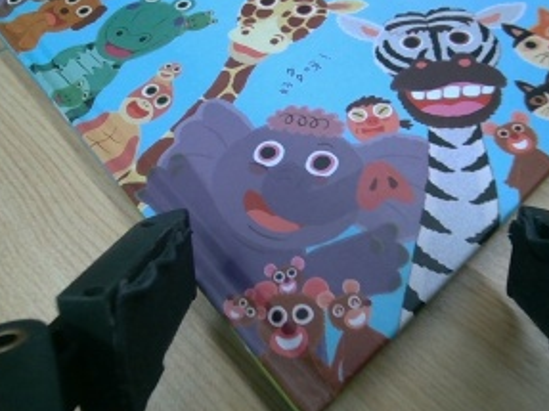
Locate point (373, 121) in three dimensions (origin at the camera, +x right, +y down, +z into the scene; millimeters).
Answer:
(29, -24, 118)

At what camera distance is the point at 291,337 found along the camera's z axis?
0.307 feet

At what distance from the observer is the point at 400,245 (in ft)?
0.32

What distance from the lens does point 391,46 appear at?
13.1 cm

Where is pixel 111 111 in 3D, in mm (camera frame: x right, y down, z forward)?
(-51, -30, 138)

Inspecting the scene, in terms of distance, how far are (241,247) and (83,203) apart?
5.8 centimetres

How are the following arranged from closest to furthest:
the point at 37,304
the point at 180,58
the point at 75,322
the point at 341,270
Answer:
the point at 75,322
the point at 341,270
the point at 37,304
the point at 180,58

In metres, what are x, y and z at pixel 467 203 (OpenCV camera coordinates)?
(0.049, 0.000, 0.101)

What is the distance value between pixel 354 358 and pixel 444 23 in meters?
0.11

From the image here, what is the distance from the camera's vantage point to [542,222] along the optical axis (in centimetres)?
7.5

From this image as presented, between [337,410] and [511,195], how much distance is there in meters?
0.07

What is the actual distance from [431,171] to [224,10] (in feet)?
0.32

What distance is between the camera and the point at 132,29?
155 mm

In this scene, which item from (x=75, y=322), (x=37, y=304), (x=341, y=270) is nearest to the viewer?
(x=75, y=322)

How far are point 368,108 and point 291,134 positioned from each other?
2.4cm

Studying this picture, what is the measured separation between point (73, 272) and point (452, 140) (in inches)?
4.42

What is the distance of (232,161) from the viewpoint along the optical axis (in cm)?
11.9

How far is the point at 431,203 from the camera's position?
0.10 meters

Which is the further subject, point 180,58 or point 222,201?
point 180,58

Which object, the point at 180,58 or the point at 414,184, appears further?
the point at 180,58

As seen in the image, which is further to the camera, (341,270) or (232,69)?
(232,69)

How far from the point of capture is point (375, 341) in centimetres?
9.0

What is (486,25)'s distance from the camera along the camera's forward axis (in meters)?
0.13
